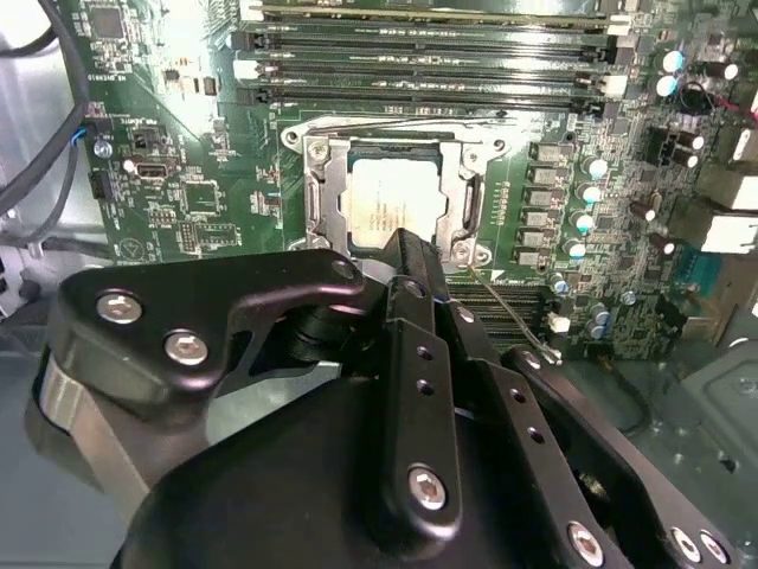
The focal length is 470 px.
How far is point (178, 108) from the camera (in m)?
0.210
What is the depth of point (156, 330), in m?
0.071
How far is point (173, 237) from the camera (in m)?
0.239
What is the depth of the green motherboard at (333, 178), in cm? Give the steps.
Actual size ~ 29.4 cm
Edge pixels: (90, 178), (746, 178)
Size in the image = 746 - 90 = 656 px
Distance from the camera = focal length * actual size / size in the image = 470 * 29.4 / 656 = 21.1 cm
